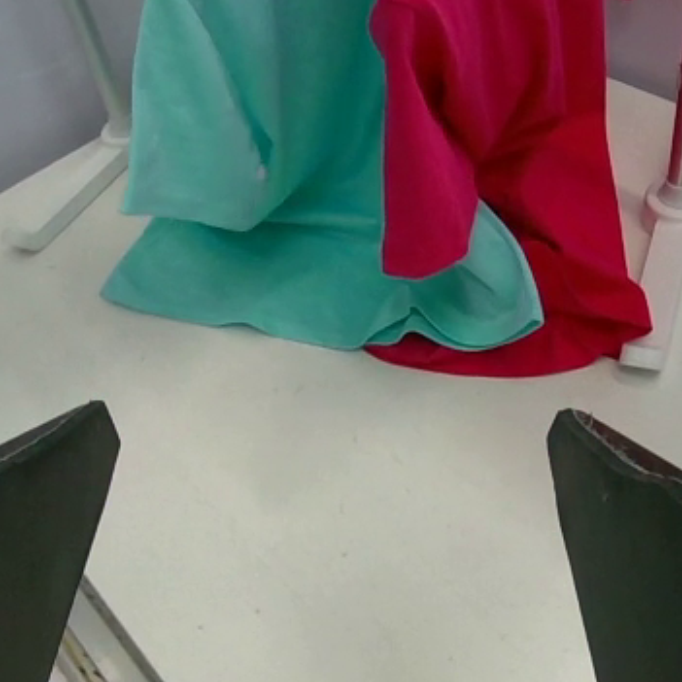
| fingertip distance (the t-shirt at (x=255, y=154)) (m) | 0.44 |
